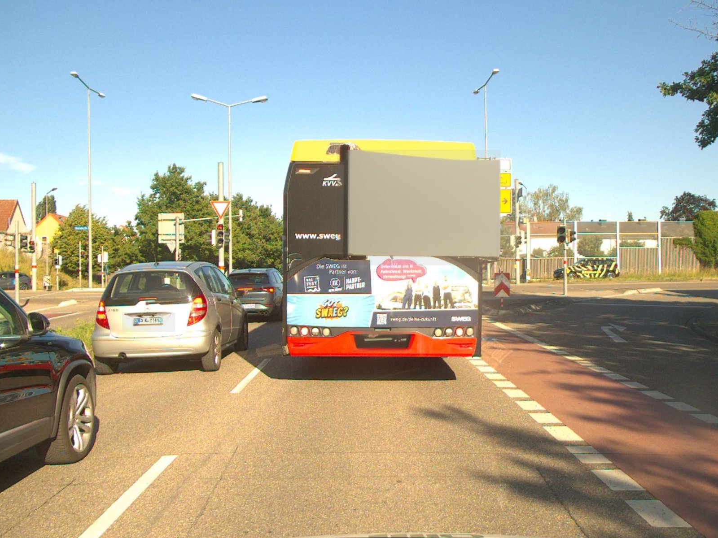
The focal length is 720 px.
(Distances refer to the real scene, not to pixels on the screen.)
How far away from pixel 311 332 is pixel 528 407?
2.80 metres

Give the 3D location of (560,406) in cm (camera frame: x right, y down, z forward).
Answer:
(221, 144, 788)

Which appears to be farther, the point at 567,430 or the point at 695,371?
the point at 695,371

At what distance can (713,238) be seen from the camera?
211ft

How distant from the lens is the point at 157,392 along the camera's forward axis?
9.17 m

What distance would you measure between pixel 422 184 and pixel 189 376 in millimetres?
4262

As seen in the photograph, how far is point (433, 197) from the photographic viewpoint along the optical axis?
356 inches

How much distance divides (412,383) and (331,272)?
1730 millimetres

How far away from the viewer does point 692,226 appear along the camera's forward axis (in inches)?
2571

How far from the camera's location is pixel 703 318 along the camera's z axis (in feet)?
62.8

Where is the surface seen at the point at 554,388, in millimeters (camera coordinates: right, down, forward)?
(2496, 1447, 9167)

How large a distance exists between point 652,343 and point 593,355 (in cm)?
279

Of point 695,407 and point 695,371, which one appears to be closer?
point 695,407

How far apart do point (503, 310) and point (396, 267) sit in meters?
14.4

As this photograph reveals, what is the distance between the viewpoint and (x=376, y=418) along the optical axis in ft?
29.3

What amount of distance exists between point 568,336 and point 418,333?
25.9 feet

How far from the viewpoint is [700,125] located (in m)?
14.4

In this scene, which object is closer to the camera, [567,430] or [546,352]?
[567,430]

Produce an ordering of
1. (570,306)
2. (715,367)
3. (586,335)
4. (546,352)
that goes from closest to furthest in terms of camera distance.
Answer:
(715,367)
(546,352)
(586,335)
(570,306)

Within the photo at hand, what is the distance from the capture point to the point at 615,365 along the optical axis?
11.3 meters

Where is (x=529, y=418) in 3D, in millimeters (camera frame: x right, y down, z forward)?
(1742, 1455, 7361)

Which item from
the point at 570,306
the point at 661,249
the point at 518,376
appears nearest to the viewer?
the point at 518,376

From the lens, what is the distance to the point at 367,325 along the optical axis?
9.05 metres
